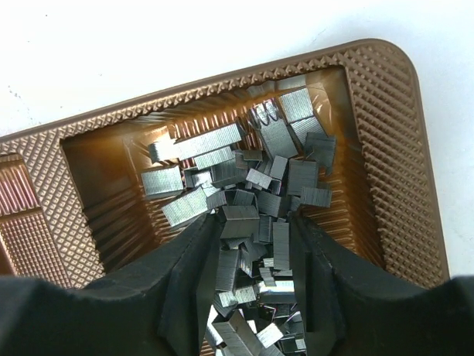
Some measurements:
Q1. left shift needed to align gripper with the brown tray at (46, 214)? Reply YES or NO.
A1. YES

